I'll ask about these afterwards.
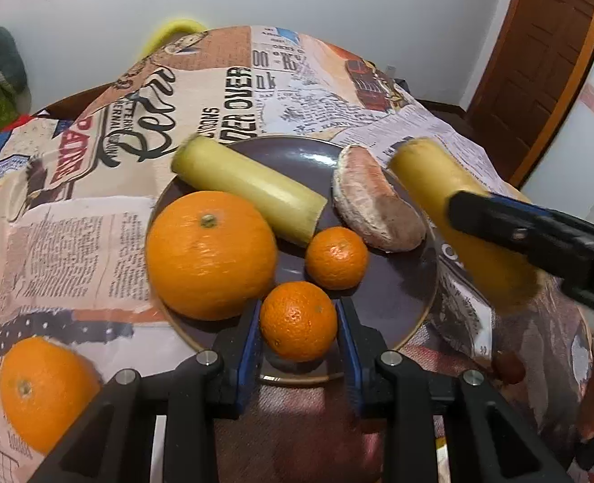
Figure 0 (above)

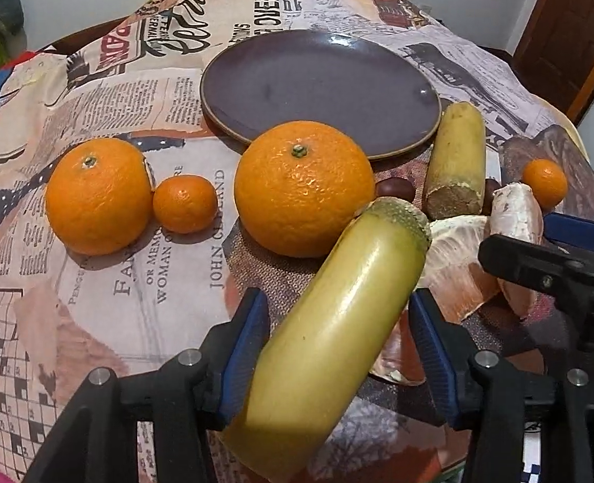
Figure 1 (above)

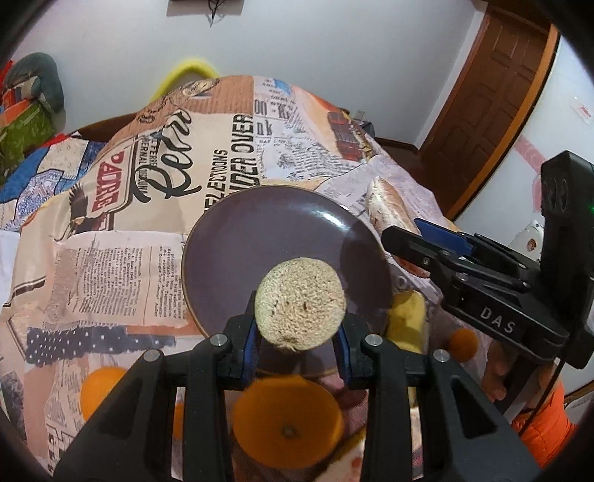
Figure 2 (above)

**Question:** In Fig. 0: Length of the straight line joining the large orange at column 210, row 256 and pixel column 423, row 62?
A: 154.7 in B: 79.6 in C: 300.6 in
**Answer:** B: 79.6 in

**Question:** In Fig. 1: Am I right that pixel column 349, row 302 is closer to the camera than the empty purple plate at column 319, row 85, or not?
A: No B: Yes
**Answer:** B: Yes

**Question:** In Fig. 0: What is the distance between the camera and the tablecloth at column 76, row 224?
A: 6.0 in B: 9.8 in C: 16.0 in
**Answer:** A: 6.0 in

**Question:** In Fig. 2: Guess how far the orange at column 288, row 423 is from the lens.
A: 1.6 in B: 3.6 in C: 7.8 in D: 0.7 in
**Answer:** B: 3.6 in

